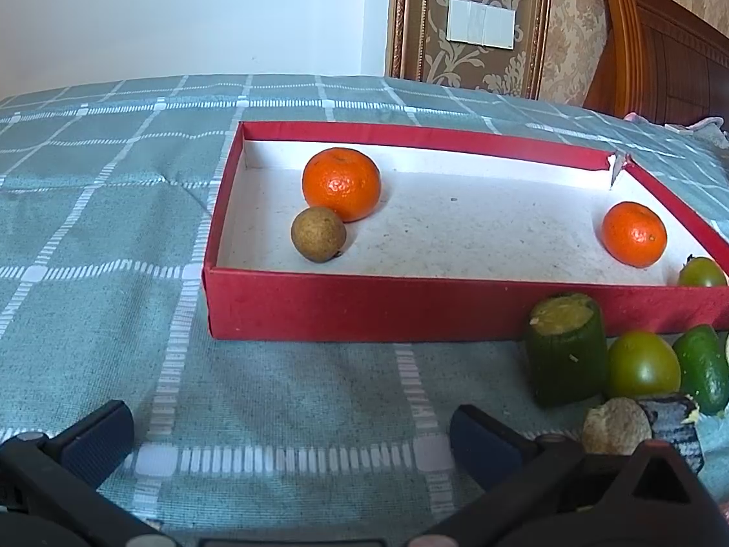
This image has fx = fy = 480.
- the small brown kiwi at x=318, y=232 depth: 0.221 meters
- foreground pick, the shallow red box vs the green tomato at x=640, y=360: the green tomato
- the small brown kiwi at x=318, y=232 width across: 0.025 meters
